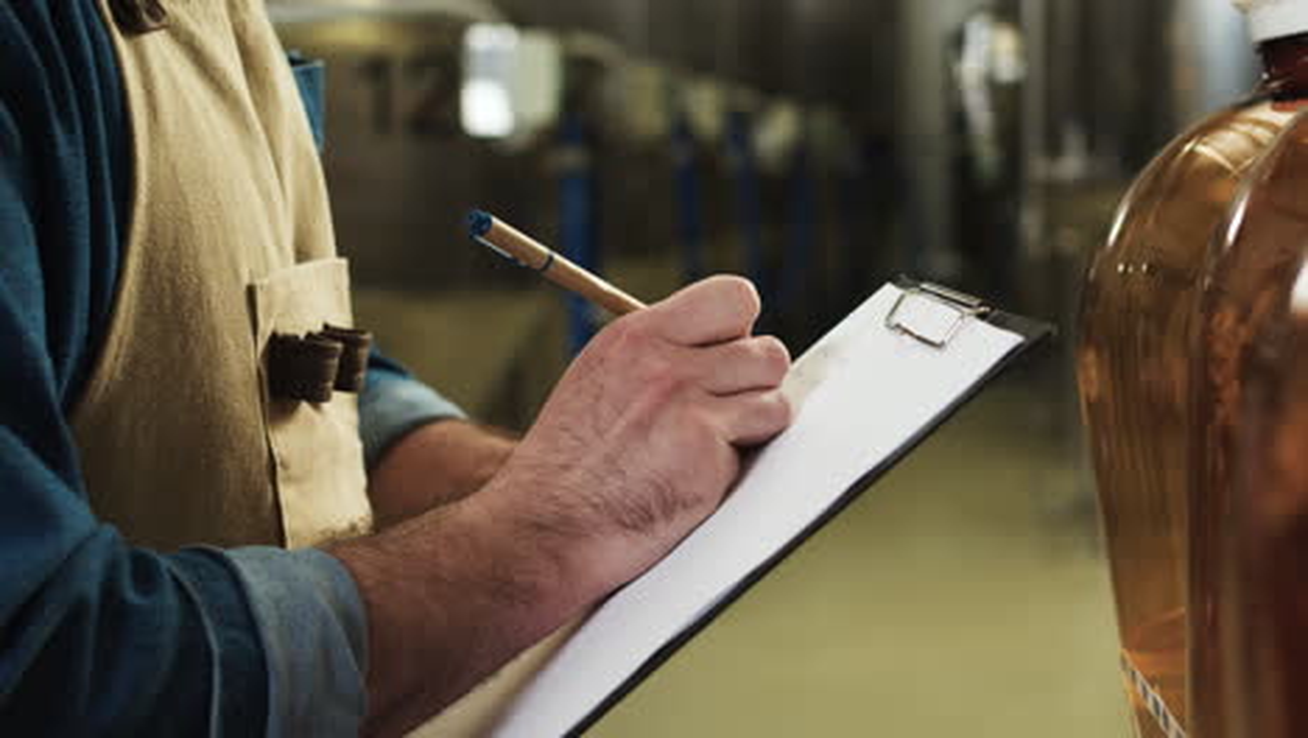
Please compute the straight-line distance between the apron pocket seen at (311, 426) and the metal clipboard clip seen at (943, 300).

34 centimetres

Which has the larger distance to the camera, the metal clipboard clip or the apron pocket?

the apron pocket

